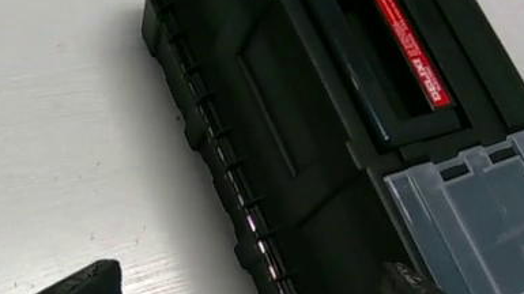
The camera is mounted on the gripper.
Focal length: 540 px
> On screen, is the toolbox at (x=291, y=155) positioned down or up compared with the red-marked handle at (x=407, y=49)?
Down
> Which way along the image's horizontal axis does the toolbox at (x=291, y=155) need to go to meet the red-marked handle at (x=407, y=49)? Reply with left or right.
Right
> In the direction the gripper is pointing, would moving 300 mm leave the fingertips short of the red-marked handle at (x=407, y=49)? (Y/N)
N
